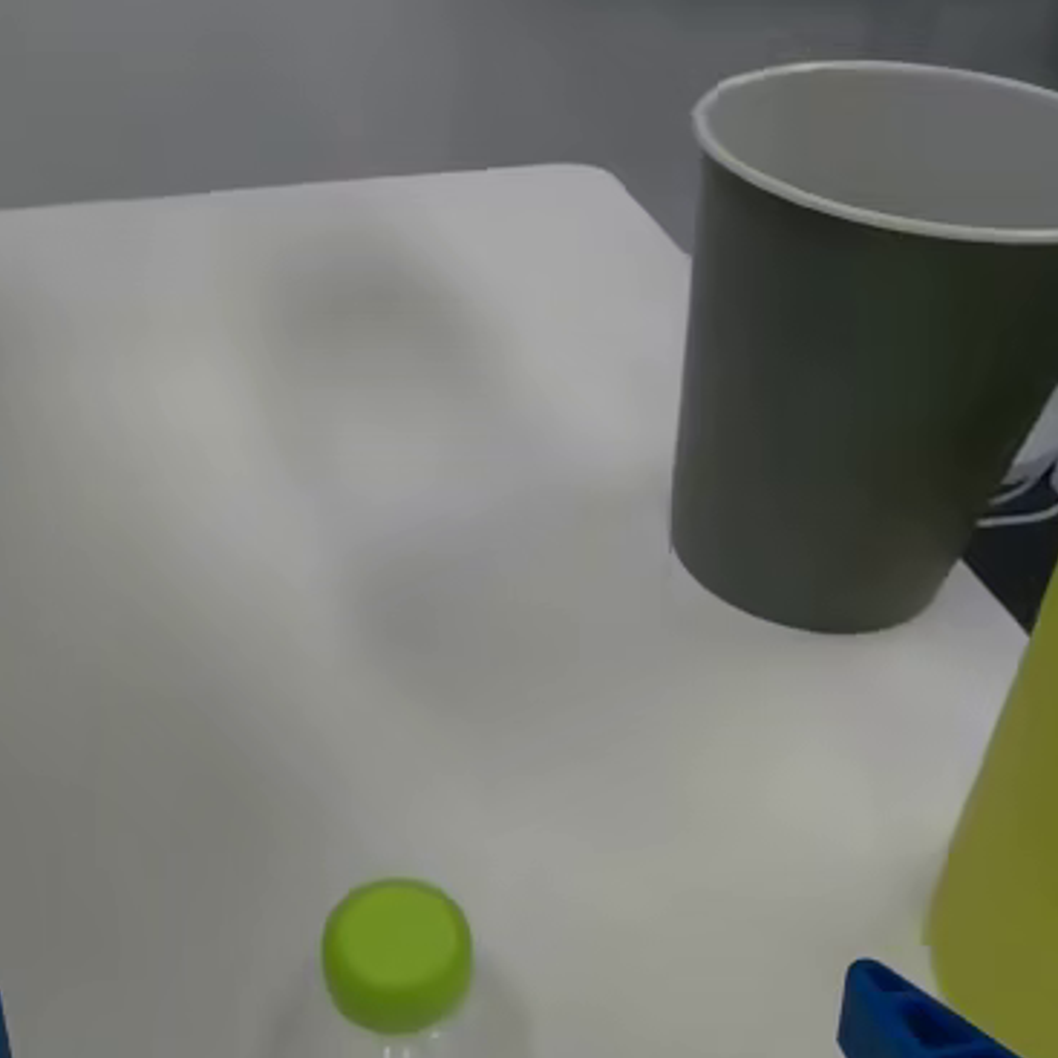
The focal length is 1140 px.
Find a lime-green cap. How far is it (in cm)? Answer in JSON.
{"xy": [381, 952], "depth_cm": 23.0}
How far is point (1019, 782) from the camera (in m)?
0.378
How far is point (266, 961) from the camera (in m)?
0.460
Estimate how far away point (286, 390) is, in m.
0.775
